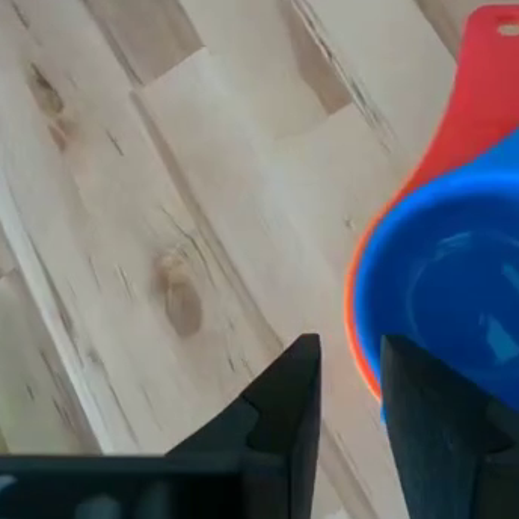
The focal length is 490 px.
In the camera's view, shifting the gripper which way, left or right, would widen the sideways gap to the red cup at pixel (507, 65)?
Answer: left
Suppose the red cup at pixel (507, 65) is slid to the left in the camera's view while the gripper stays still. Relative to the gripper, is the red cup at pixel (507, 65) moving away from it or toward it?
Answer: toward it
